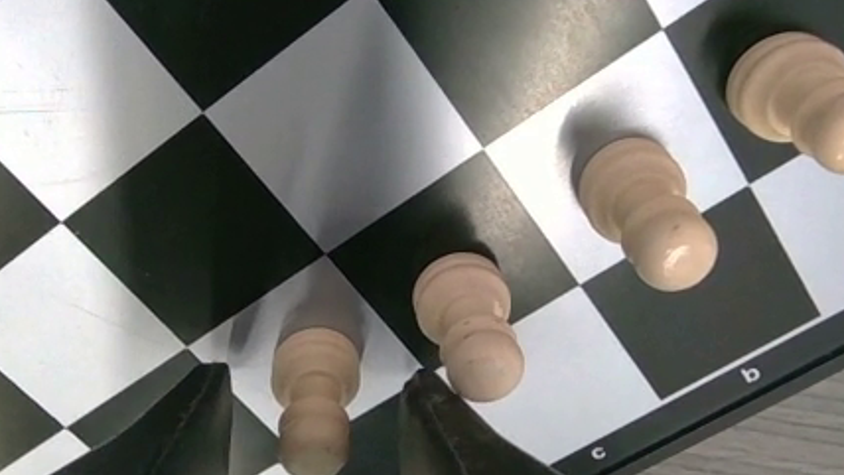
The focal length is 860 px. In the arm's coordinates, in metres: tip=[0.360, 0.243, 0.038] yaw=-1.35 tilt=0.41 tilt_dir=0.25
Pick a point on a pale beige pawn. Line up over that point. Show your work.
Pale beige pawn: at (799, 97)
Where the gripper would land: (309, 383)
Error right in the picture ≈ 0.067 m
Error up in the picture ≈ 0.055 m
Picture right, in the arm's axes = (cos(yaw), sin(yaw)) = (cos(-1.35), sin(-1.35)) = (0.219, -0.976)
Picture up, in the arm's axes = (-sin(yaw), cos(yaw)) = (0.976, 0.219)
Move = error right * picture right + error up * picture up = 0.067 * (0.219, -0.976) + 0.055 * (0.976, 0.219) = (0.068, -0.053) m
Target = tip + move = (0.360, 0.243) + (0.068, -0.053) = (0.428, 0.190) m
Length of the move = sqrt(0.068^2 + (-0.053)^2) = 0.086 m
Already lined up (within 0.02 m)? 0.086 >= 0.02, so no
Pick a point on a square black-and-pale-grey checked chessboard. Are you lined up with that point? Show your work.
Square black-and-pale-grey checked chessboard: at (20, 87)
Where the gripper would land: (309, 383)
Error right in the picture ≈ -0.045 m
Error up in the picture ≈ 0.051 m
Picture right, in the arm's axes = (cos(yaw), sin(yaw)) = (cos(-1.35), sin(-1.35)) = (0.219, -0.976)
Picture up, in the arm's axes = (-sin(yaw), cos(yaw)) = (0.976, 0.219)
Move = error right * picture right + error up * picture up = -0.045 * (0.219, -0.976) + 0.051 * (0.976, 0.219) = (0.040, 0.055) m
Target = tip + move = (0.360, 0.243) + (0.040, 0.055) = (0.400, 0.298) m
Length of the move = sqrt(0.040^2 + 0.055^2) = 0.068 m
Lined up (within 0.02 m)? 0.068 >= 0.02, so no
